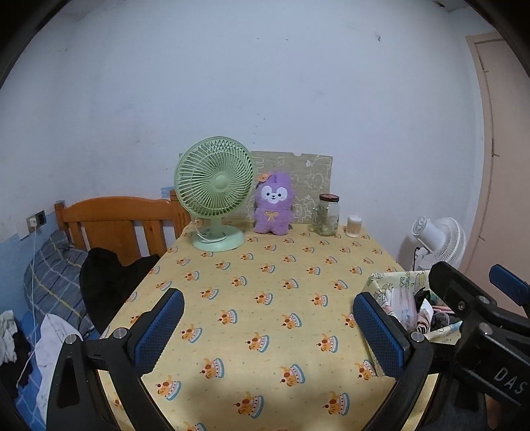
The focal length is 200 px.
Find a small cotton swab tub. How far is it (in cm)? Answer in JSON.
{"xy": [353, 225], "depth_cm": 69.7}
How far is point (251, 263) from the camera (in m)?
0.536
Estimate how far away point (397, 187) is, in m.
0.761
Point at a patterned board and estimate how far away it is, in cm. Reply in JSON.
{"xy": [311, 176], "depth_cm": 75.4}
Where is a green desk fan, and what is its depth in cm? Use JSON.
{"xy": [215, 192], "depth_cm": 48.6}
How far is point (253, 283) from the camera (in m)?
0.454
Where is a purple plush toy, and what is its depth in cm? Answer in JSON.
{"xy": [274, 204], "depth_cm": 68.7}
